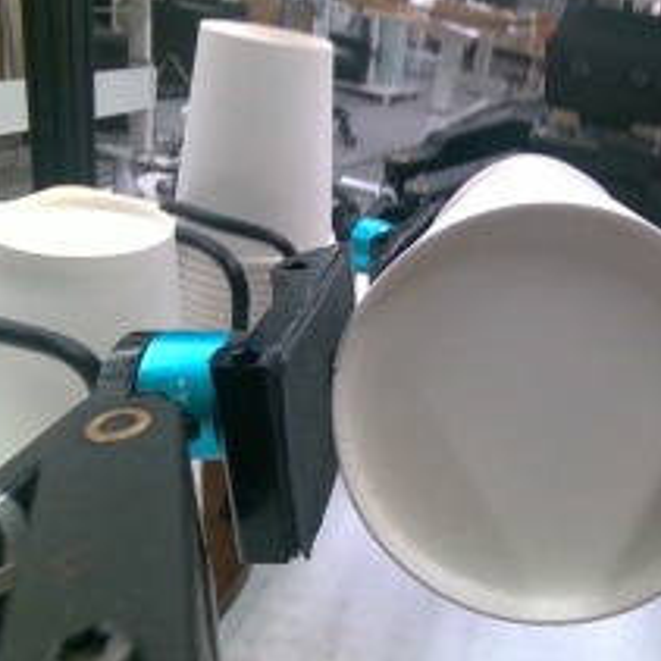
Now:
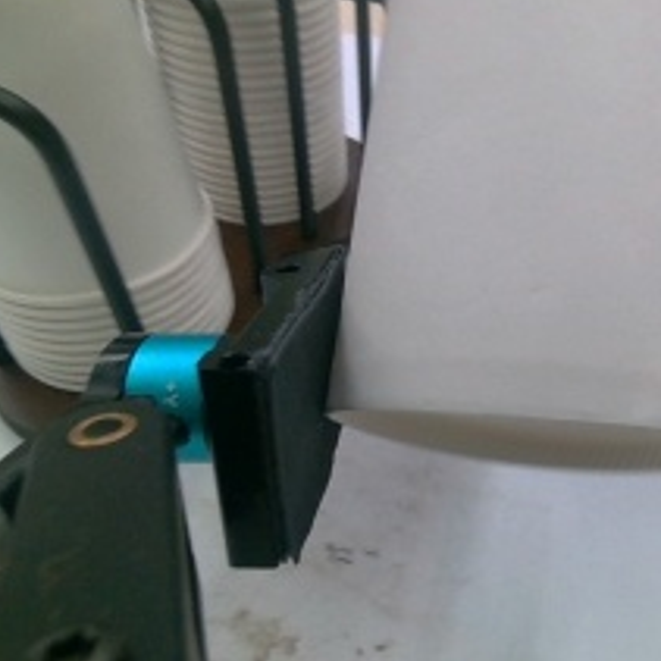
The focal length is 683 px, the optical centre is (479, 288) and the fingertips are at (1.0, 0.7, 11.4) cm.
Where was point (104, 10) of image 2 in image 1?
[157, 279]
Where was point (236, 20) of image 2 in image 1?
[253, 278]
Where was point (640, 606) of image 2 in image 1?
out of view
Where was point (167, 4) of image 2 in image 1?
[195, 262]
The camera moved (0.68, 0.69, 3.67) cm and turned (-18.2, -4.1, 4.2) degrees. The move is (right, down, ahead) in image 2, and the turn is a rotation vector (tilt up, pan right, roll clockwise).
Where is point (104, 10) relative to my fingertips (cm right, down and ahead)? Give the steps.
In image 1: (157, 279)
Lens distortion: small
Corrected for the turn = (157, 279) rotated by (18.2, 4.1, -4.2) degrees = (193, 81)
Parallax in x = 193 - 104 = 89 px
Pixels from centre = 193 - 479 = -286 px
Depth = (focal length * move right - pixels from centre * move ahead) / parallax = (683 * 0.68 - (-286) * 3.67) / 89 = (464.44 - (-1049.62)) / 89 = 1514.06 / 89 = 17.0 cm
Right of the camera = (x - centre x) * depth / focal length = (104 - 479) * 17.0 / 683 = -9.3 cm
Down from the camera = (y - centre y) * depth / focal length = (10 - 288) * 17.0 / 683 = -6.9 cm
Offset = (right, down, depth) - fingertips = (-9.3, -6.9, 17.0) - (1.0, 0.7, 11.4) = (-10.3, -7.6, 5.6) cm
Between the fingers? no
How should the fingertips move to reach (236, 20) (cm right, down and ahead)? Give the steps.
In image 1: (253, 278)
Lens distortion: small
Corrected for the turn = (253, 278) rotated by (18.2, 4.1, -4.2) degrees = (288, 71)
Parallax in x = 288 - 236 = 52 px
Pixels from centre = 288 - 479 = -191 px
Depth = (focal length * move right - pixels from centre * move ahead) / parallax = (683 * 0.68 - (-191) * 3.67) / 52 = (464.44 - (-700.97)) / 52 = 1165.41 / 52 = 22.4 cm
Right of the camera = (x - centre x) * depth / focal length = (236 - 479) * 22.4 / 683 = -8.0 cm
Down from the camera = (y - centre y) * depth / focal length = (20 - 288) * 22.4 / 683 = -8.8 cm
Offset = (right, down, depth) - fingertips = (-8.0, -8.8, 22.4) - (1.0, 0.7, 11.4) = (-9.0, -9.5, 11.0) cm
Between the fingers? no
